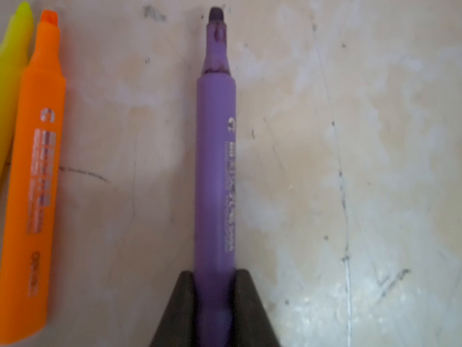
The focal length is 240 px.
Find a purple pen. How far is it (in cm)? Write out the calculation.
Position in the image: (212, 251)
Opposite edges: (195, 184), (235, 185)
Size in the image = √((235 - 195)² + (185 - 184)²) = 40 px
Physical size ≈ 1.4 cm
Depth = focal length × physical size / size in the image = 240 × 1.4 / 40 = 8.4 cm
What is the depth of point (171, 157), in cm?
10.3
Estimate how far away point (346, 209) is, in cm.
10.3
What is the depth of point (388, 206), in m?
0.10
